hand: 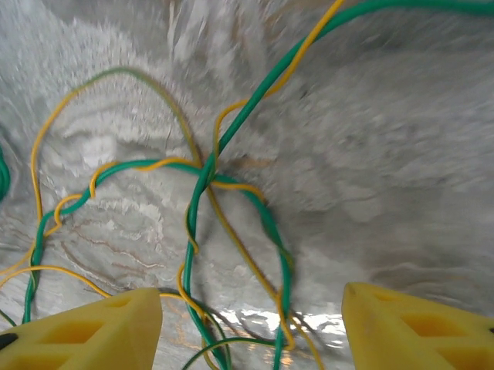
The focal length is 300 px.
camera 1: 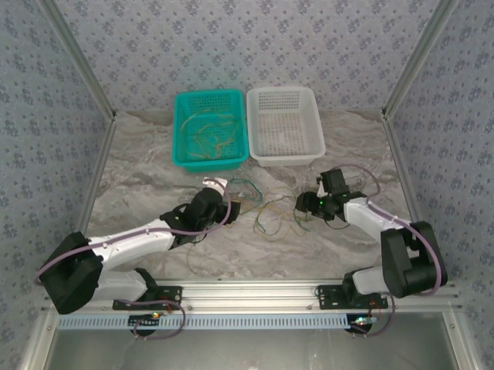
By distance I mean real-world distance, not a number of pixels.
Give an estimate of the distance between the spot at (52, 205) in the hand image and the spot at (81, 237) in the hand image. approx. 2.7 cm
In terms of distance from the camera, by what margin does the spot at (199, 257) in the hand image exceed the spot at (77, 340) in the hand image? approx. 5.9 cm
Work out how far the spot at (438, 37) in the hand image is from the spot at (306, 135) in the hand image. approx. 4.8 cm
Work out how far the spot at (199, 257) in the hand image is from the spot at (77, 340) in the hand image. approx. 6.2 cm
